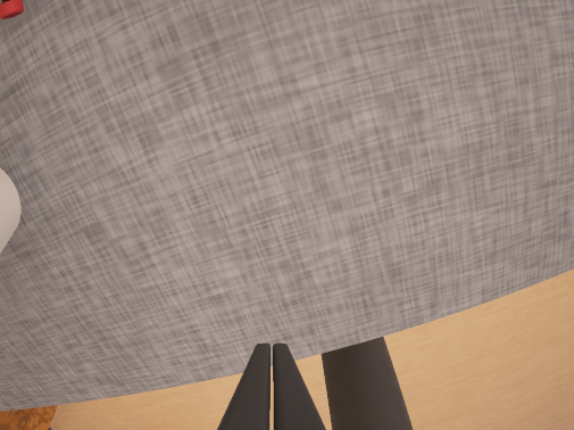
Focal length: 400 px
does the spot at x=119, y=230 sit further than 10 centimeters away from the lens
Write 1 for yes and 0 for no.

1

Along the viewing direction, how far away is the spot at x=94, y=348, in centimeters?

29.1 centimeters

How far is the spot at x=499, y=54 from me, looking through this camera, in centimeters?

20.8 centimeters

Please determine how far apart the spot at x=94, y=348 and the spot at x=499, y=54 are. (Unit: centimeters)

36.8 centimeters

Find which of the spot at x=23, y=200 and the spot at x=3, y=75 lies farther from the camera.

the spot at x=23, y=200

how far between the spot at x=119, y=230 and the spot at x=23, y=200
(Unit: centimeters)

7.5 centimeters

If I'm looking through this camera, how far away is the spot at x=338, y=105, in centimeters?

22.1 centimeters

